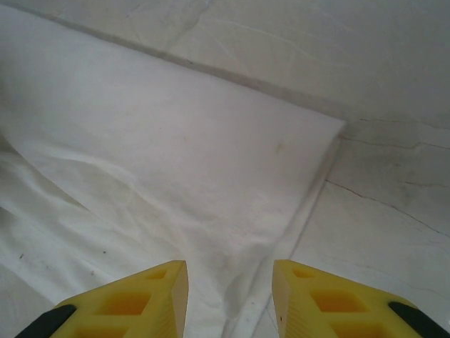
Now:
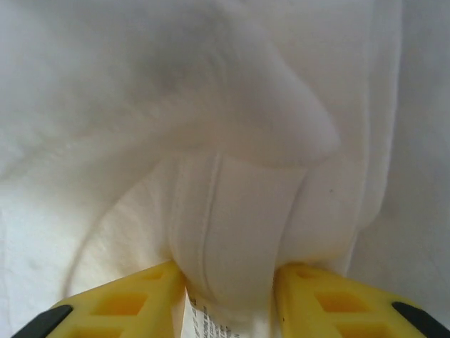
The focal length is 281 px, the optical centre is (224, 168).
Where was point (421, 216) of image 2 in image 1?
out of view
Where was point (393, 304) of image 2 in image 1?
on the gripper
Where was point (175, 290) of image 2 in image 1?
on the gripper
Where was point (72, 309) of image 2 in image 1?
on the gripper
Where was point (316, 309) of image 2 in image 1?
on the gripper
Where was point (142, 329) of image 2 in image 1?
on the gripper
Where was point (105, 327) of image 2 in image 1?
on the gripper
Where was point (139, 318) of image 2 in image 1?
on the gripper
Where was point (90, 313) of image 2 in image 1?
on the gripper
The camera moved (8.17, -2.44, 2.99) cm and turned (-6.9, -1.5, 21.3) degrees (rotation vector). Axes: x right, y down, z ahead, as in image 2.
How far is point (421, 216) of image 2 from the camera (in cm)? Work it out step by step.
Same point in image 1: out of view, so can't triangulate
Depth ≈ 7.0 cm
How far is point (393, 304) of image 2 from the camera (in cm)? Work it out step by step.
Same point in image 1: it moves with the camera, so can't triangulate
Depth ≈ 6.2 cm
